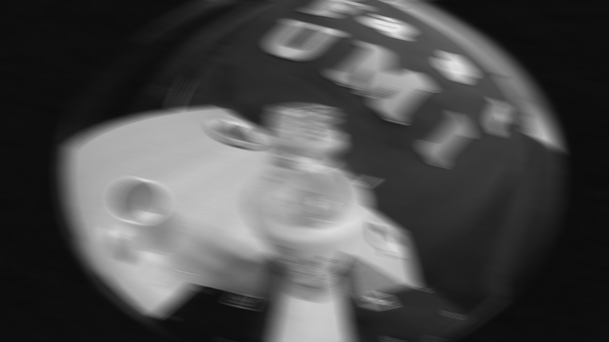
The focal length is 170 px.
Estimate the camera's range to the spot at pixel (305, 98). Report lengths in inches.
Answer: 26
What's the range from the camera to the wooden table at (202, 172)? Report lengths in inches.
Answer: 14
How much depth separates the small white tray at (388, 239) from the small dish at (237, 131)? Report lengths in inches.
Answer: 3
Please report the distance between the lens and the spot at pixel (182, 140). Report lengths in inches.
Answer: 16
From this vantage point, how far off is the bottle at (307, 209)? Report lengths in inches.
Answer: 3
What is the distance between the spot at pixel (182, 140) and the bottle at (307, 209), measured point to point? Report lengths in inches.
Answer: 20
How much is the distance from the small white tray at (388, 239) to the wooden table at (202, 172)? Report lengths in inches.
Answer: 25
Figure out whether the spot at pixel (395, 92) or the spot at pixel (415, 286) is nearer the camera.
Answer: spot at pixel (415, 286)
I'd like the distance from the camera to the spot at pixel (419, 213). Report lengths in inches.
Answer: 27
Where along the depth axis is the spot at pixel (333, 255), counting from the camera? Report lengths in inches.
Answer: 3
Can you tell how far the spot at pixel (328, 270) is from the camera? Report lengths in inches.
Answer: 4
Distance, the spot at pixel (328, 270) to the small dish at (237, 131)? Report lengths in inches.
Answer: 24
